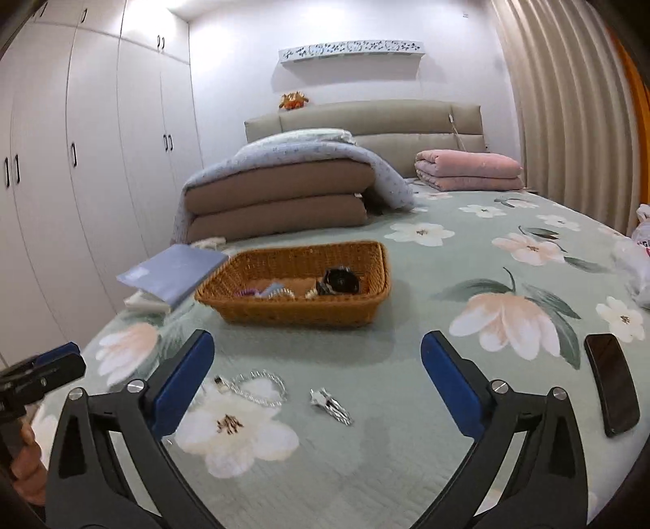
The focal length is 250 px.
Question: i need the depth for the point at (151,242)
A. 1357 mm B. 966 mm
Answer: A

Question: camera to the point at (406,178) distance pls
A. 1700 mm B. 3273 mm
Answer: A

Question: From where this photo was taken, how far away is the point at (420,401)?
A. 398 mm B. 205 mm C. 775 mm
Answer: B

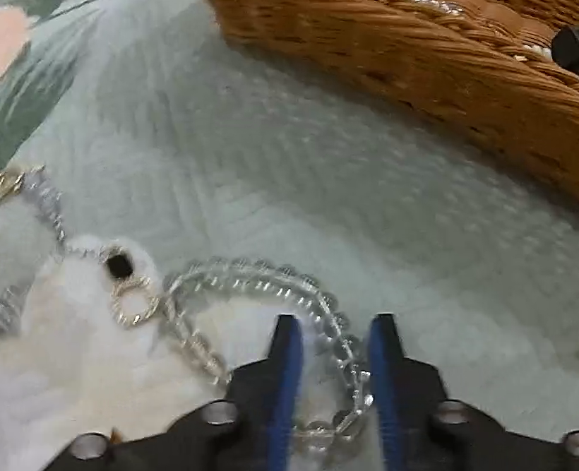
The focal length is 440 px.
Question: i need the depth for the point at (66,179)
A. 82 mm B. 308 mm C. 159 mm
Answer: C

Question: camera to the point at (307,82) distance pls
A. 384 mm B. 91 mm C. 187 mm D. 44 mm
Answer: C

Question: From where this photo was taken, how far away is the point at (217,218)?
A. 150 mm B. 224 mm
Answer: A

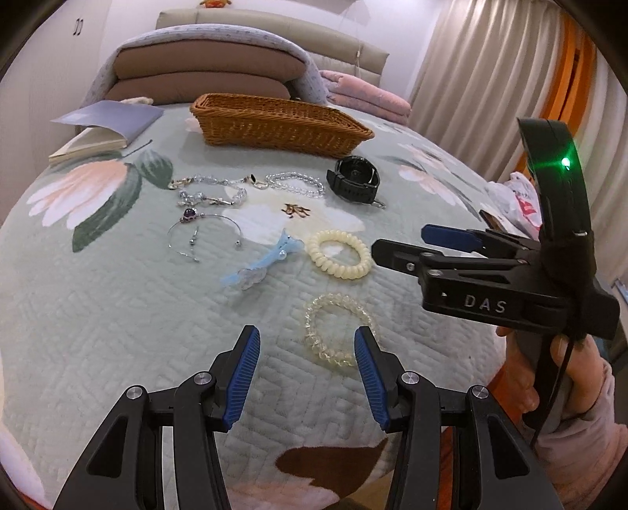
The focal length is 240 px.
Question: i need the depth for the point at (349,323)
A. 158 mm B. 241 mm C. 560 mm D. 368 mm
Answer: A

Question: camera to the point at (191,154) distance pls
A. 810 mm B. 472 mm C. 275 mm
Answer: C

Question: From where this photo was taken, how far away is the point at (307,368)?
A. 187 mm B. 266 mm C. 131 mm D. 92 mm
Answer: C

